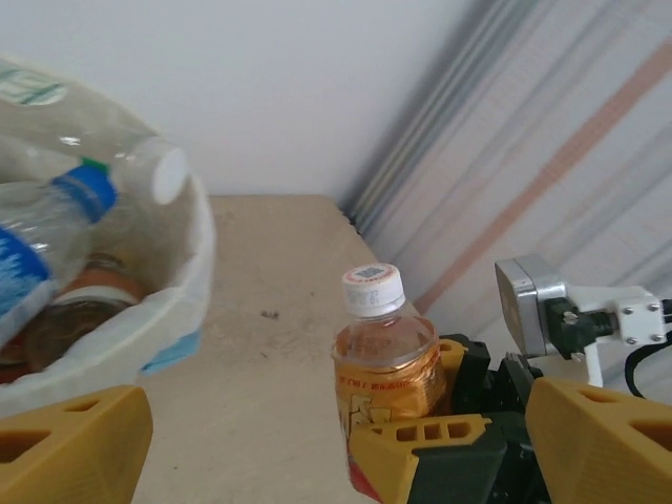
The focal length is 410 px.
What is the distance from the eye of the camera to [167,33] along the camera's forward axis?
51.3cm

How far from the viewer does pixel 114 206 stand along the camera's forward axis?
25.5 centimetres

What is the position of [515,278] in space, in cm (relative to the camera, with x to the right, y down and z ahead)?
(8.9, 1.4, 19.7)

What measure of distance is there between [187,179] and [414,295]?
27.60 inches

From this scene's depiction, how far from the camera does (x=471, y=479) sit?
0.171 meters

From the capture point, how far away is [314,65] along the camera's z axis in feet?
2.195

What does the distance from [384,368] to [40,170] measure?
22.5cm

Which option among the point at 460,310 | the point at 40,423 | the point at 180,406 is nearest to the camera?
the point at 40,423

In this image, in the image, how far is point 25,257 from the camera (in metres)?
0.180

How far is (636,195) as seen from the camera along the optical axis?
60.6 cm

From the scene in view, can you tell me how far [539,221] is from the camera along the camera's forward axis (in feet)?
2.324

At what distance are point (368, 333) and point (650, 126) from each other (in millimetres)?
628

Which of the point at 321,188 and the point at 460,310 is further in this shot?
the point at 321,188

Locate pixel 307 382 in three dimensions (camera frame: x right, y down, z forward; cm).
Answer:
(-3.4, 18.7, 57.3)

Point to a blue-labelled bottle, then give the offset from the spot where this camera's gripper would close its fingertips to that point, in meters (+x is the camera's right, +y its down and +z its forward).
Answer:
(42, 236), offset (-0.137, -0.040, 0.097)

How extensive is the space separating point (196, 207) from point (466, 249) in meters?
0.649

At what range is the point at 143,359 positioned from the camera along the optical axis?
194 millimetres

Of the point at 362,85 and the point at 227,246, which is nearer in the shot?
the point at 227,246
